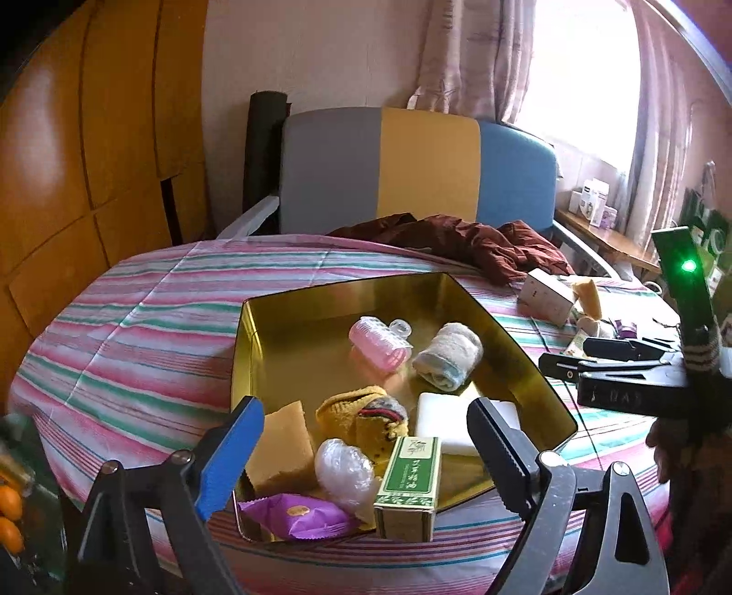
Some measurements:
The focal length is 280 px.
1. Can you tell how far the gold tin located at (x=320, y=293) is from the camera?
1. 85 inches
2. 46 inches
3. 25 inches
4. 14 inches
4
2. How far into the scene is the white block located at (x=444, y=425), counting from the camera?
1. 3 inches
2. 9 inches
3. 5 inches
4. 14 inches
2
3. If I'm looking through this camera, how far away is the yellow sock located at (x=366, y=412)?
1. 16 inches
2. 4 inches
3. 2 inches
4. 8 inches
4
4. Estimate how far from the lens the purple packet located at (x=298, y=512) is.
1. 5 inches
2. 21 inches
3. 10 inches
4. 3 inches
1
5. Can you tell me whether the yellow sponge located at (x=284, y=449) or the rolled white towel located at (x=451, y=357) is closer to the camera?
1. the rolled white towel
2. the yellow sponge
2
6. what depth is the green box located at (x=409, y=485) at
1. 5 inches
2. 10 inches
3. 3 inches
1
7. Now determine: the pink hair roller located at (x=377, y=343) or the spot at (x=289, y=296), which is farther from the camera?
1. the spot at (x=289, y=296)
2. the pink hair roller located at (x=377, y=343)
1
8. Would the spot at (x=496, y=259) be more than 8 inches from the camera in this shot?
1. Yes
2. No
1
